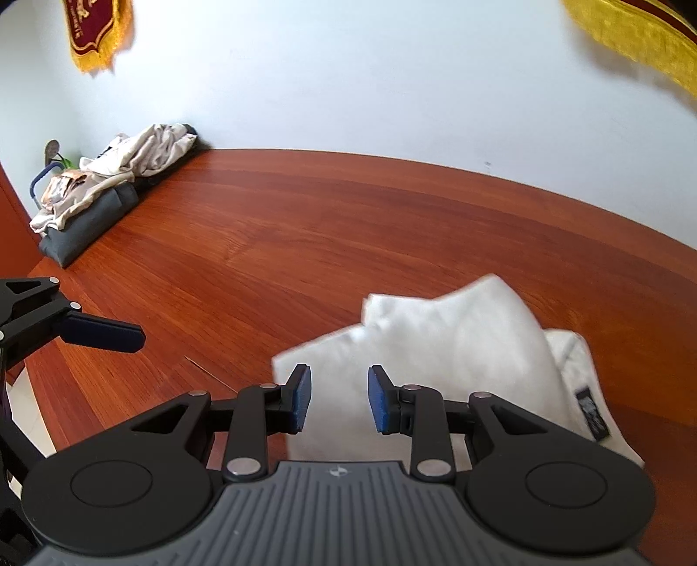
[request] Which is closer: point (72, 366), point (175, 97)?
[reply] point (72, 366)
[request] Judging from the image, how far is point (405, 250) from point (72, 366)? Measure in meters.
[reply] That's roughly 0.48 m.
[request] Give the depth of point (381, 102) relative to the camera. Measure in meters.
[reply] Around 0.47 m.
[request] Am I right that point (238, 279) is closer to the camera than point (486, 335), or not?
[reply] no
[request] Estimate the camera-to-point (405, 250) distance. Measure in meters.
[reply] Around 0.37 m.
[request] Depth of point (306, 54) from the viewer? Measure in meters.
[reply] 0.44 m or so.
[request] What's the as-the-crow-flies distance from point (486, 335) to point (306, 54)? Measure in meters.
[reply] ~0.52 m
